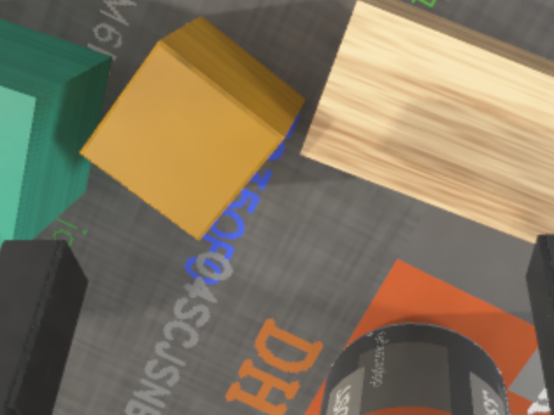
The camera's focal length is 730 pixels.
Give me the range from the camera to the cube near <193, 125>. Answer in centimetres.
16.0
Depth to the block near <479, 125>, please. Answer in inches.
6.3
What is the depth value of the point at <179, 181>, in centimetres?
16.6
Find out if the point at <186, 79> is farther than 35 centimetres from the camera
no
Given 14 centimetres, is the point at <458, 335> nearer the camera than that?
no
